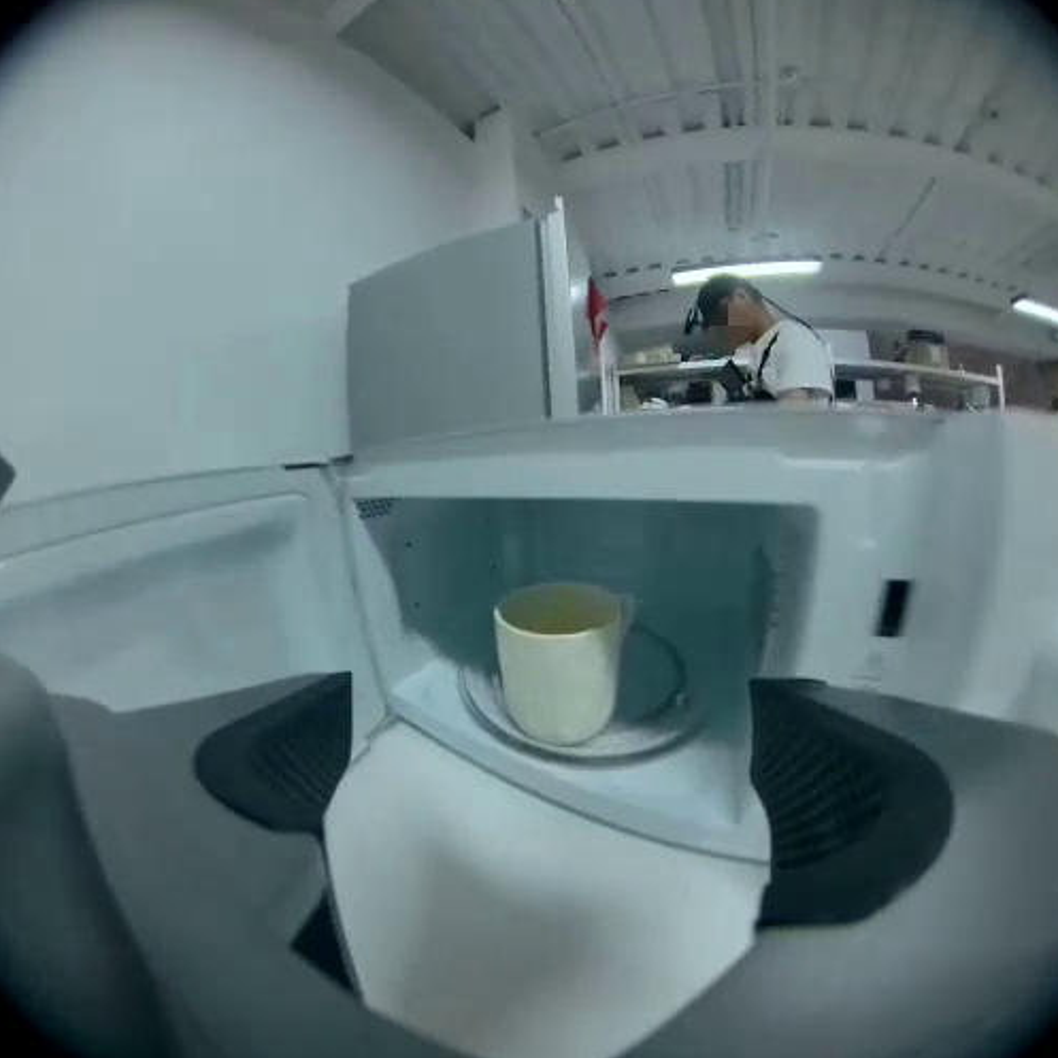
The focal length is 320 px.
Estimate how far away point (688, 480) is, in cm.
11.7
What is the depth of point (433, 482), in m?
0.183
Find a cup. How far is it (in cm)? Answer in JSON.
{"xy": [558, 663], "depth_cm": 18.3}
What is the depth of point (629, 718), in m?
0.228
